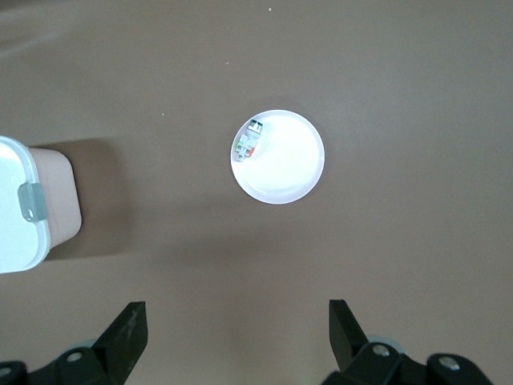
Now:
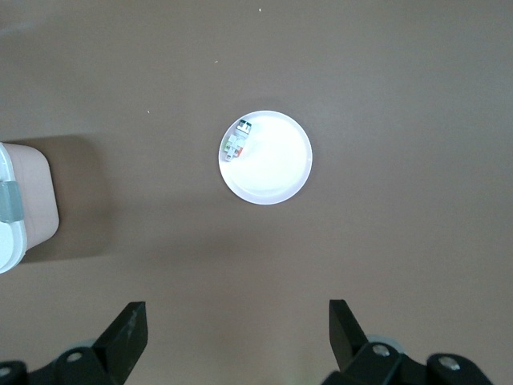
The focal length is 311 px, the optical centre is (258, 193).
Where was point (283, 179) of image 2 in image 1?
[295, 178]
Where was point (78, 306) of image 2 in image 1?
[100, 302]
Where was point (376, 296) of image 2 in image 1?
[393, 298]
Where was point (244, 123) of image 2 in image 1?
[255, 123]
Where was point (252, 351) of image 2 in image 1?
[267, 351]
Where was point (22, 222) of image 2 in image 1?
[45, 221]
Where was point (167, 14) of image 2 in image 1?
[179, 18]
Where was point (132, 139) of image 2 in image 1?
[148, 141]
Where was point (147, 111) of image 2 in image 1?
[162, 114]
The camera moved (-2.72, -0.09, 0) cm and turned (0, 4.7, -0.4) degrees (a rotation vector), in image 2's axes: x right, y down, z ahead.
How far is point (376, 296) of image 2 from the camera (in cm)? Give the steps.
In image 1: (393, 298)
Lens distortion: small
Without the rotation = (393, 298) rotated by (0, -4.7, 0.4) degrees = (363, 296)
Disparity in x = 363 - 376 = -13 px
Pixels from centre = 363 - 258 = 105 px
Depth = (focal length * move right - pixels from centre * move ahead) / disparity = (311 * (-2.72) - 105 * 0) / (-13) = (-845.92 - 0) / (-13) = -845.92 / (-13) = 65.1 cm
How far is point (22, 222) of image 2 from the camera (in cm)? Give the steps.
In image 1: (45, 221)
Lens distortion: small
Without the rotation = (45, 221) rotated by (0, -4.7, 0.4) degrees = (5, 221)
Disparity in x = 5 - 22 = -17 px
Pixels from centre = 5 - 258 = -253 px
Depth = (focal length * move right - pixels from centre * move ahead) / disparity = (311 * (-2.72) - (-253) * 0) / (-17) = (-845.92 - 0) / (-17) = -845.92 / (-17) = 49.8 cm
